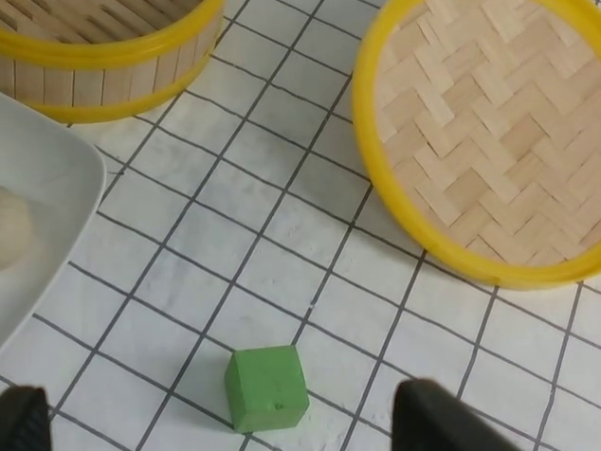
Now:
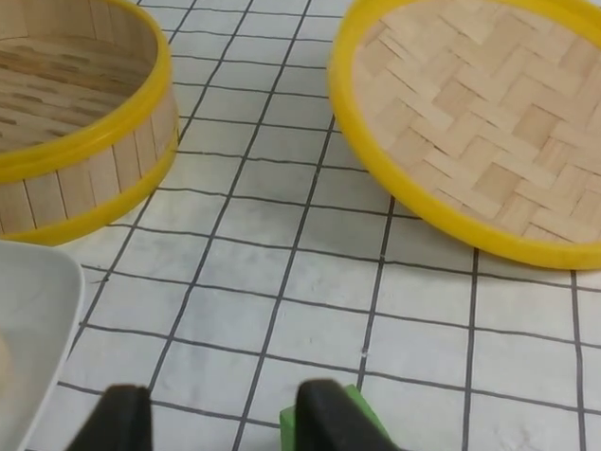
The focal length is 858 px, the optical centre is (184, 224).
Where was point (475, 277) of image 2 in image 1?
[420, 262]
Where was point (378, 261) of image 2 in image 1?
[349, 224]
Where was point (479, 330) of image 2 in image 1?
[406, 311]
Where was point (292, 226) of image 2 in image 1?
[289, 168]
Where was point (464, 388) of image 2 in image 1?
[377, 357]
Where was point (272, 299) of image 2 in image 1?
[254, 234]
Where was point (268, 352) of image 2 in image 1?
[237, 282]
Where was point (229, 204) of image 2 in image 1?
[243, 128]
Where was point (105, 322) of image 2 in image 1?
[112, 213]
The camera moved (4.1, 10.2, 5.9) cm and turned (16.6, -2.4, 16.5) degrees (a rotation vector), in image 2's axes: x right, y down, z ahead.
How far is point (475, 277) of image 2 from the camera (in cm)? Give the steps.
Match in image 1: (420, 262)
Lens distortion: small
With the camera's turn undone = (420, 262) rotated by (-16.6, 2.4, -16.5) degrees = (509, 440)
Shift in y = 440 - 277 = 163 px
Pixels from centre = 440 - 224 = 216 px
Depth = (focal length * move down - pixels from centre * move ahead) / shift = (858 * 10.2 - 216 * 5.9) / 163 = (8751.6 - 1274.4) / 163 = 7477.2 / 163 = 45.9 cm
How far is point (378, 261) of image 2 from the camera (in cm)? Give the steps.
Match in image 1: (349, 224)
Lens distortion: small
With the camera's turn undone = (349, 224) rotated by (-16.6, 2.4, -16.5) degrees = (422, 422)
Shift in y = 422 - 261 = 161 px
Pixels from centre = 422 - 224 = 198 px
Depth = (focal length * move down - pixels from centre * move ahead) / shift = (858 * 10.2 - 198 * 5.9) / 161 = (8751.6 - 1168.2) / 161 = 7583.4 / 161 = 47.1 cm
